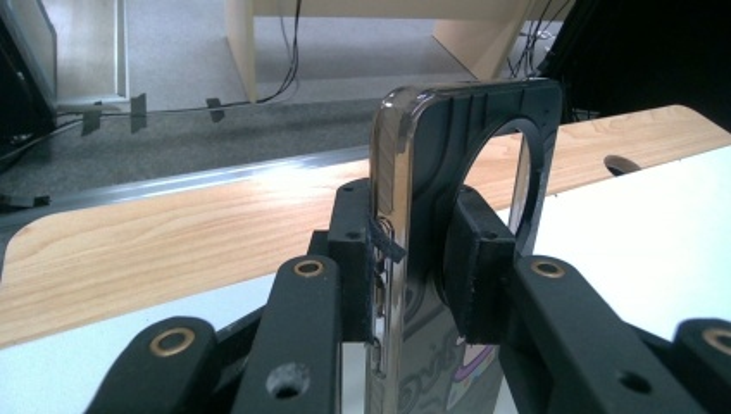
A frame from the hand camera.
Checking: how far is the spot at pixel <409, 345> from my camera right now? In cm, please. Return JSON. -> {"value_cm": 9.5}
From the camera, how far is the phone case at <414, 156>? In cm, please. Return JSON. -> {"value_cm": 7.8}
depth from camera for the spot at pixel <488, 166>
In cm, please. Return JSON. -> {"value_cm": 37.6}
Along the viewing direction, how far away is the spot at pixel <78, 380>? In cm, please. Return JSON. -> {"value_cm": 18.2}
How far off is the spot at pixel <33, 168> from whoever took this picture? In cm, please. Return JSON. -> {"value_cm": 108.1}
What's the z-distance of the spot at pixel <531, 54> from the camera? In cm, please. Return JSON. -> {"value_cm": 186.4}
Going by depth from the camera, is the spot at pixel <685, 199> the nearer one relative to the spot at pixel <256, 299>? Return JSON. -> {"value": false}
